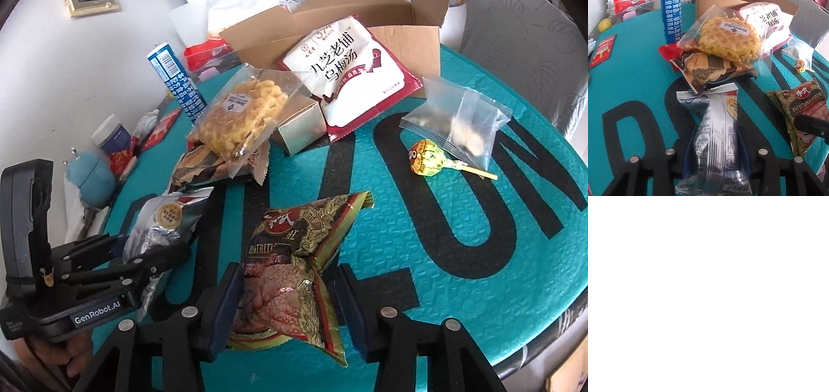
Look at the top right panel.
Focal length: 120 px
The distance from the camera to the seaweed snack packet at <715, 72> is 132 millimeters.
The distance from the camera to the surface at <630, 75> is 166 millimeters.
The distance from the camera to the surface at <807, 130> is 99 millimeters.
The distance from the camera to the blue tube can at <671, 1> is 116 millimeters.
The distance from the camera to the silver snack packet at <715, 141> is 85 millimeters.
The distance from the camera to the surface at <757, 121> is 139 millimeters.
